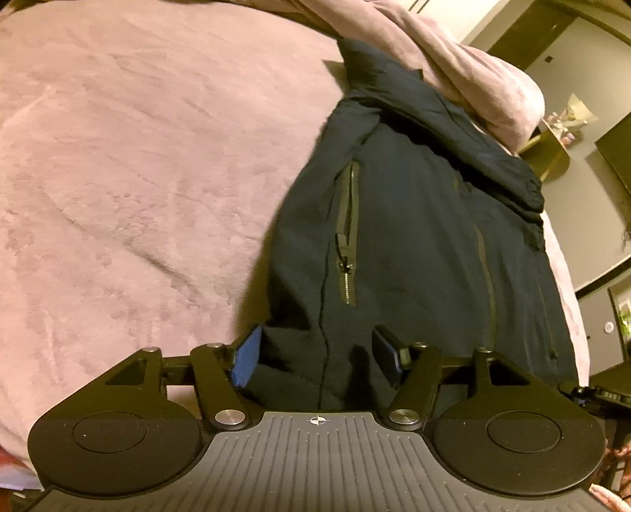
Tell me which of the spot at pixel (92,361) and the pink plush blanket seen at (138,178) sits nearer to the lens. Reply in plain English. Between the spot at pixel (92,361) and the pink plush blanket seen at (138,178), the lens is nearest to the spot at pixel (92,361).
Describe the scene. A dark garment with a zippered pocket lies on a soft pink blanket in a room. A gripper with black jaws and a grey ridged body is in the foreground. Pale walls and a few furnishings are visible in the background.
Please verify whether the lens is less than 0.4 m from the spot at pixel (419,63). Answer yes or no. No.
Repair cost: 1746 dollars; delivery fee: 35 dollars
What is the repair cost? 1746 dollars
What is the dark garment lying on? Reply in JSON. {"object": "dark garment", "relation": "on", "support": "pink blanket"}
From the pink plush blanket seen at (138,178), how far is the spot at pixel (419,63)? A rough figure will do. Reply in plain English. In the real scene, the pink plush blanket seen at (138,178) and the spot at pixel (419,63) are separated by 0.76 m, point to point.
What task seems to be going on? Handling or folding a garment
